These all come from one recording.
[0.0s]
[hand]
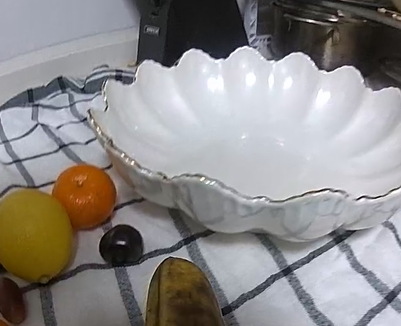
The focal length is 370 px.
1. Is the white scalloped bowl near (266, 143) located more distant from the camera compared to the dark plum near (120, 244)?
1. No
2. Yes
2.
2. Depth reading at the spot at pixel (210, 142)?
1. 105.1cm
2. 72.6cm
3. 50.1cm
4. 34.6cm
4.
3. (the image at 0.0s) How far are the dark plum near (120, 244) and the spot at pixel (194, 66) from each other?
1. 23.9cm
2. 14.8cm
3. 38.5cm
1.
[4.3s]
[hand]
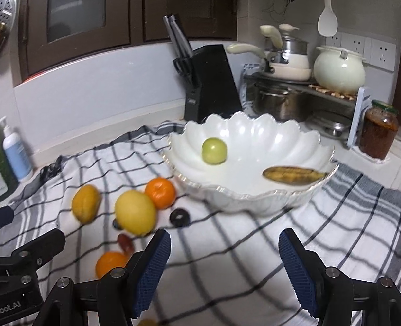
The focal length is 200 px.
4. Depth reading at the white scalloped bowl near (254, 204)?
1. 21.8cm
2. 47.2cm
1.
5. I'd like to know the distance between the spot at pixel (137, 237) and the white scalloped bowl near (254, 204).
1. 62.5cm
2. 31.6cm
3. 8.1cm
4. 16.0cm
4.
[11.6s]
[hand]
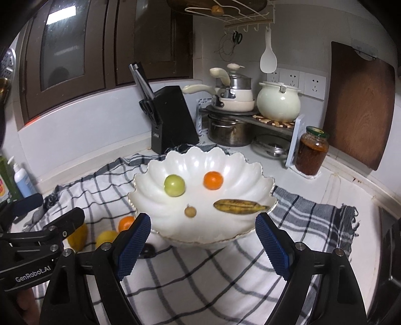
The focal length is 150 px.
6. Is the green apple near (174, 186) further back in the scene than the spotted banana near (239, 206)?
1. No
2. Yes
2.
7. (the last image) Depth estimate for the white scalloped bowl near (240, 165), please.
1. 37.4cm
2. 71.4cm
1.
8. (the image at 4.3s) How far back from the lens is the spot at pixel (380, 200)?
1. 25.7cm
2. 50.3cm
1.
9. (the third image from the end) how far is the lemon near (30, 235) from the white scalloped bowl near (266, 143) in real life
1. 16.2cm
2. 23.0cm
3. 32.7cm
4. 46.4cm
2.
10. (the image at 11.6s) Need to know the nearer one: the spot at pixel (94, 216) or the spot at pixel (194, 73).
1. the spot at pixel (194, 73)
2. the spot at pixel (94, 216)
2.
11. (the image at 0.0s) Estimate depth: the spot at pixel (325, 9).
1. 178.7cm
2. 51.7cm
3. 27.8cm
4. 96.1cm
2.
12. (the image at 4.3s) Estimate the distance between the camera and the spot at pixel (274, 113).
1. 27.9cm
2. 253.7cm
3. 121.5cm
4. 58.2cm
4.
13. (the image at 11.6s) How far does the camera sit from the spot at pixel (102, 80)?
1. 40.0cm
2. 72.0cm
1.
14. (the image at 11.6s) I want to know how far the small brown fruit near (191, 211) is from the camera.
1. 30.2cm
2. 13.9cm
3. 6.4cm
1.
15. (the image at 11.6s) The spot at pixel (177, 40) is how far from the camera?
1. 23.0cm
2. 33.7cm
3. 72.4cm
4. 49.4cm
4.
